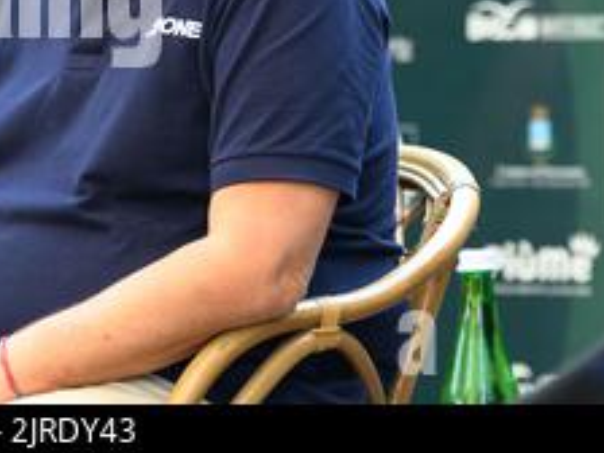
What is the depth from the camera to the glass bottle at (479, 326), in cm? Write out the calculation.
Edges: (479, 247), (479, 404)
Real span across the line of sight ≈ 18.0 cm
Span in pixels = 404 - 247 = 157 px
Focal length ≈ 4480 px
Distance from the camera = focal length * real span / span in pixels = 4480 * 18.0 / 157 = 513.6 cm
